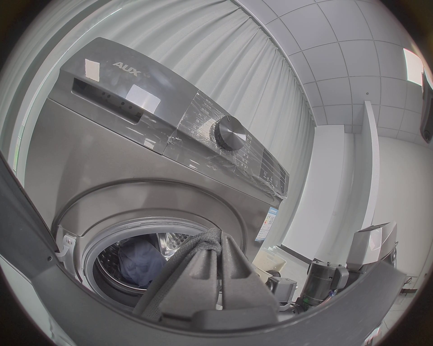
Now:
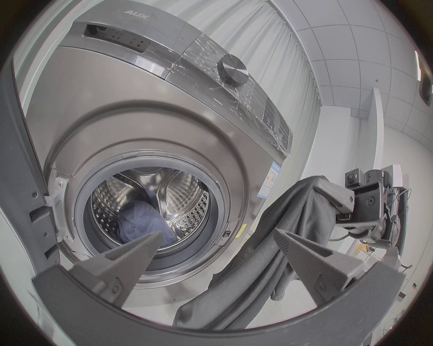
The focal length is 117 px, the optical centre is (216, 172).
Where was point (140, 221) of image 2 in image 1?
[141, 259]
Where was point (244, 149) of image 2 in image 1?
[241, 205]
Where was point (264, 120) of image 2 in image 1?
[261, 174]
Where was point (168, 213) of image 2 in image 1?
[167, 248]
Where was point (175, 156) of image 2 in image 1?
[176, 222]
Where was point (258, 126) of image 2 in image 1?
[255, 181]
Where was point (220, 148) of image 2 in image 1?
[218, 208]
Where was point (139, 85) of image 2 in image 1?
[137, 162]
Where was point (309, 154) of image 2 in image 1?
[307, 176]
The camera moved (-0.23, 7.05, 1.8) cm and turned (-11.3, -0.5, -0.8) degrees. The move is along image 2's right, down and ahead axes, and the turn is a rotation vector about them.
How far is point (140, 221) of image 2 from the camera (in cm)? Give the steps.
In image 1: (141, 259)
Lens distortion: too large to triangulate
Depth by eye ~ 34.5 cm
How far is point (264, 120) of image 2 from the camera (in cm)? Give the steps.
In image 1: (261, 174)
Lens distortion: too large to triangulate
Depth by eye ~ 23.2 cm
